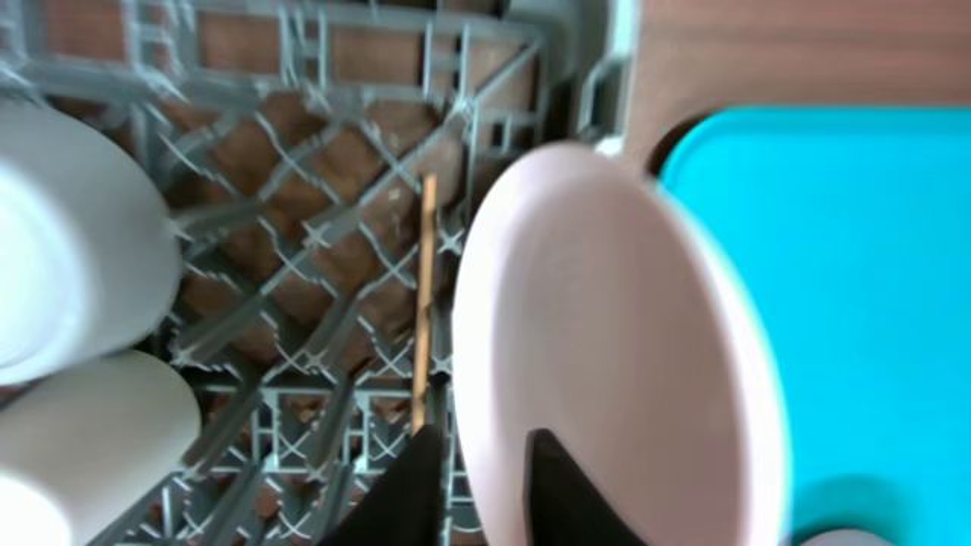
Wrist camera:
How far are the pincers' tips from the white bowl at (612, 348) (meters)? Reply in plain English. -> Looks like 0.089 m.
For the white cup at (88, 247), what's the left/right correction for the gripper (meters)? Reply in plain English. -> About 0.150 m to the left, I think.
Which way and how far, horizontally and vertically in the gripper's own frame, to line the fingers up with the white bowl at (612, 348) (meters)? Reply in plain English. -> Shift 0.044 m to the right and 0.027 m down.
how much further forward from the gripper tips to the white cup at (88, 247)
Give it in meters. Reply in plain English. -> Around 0.099 m forward.
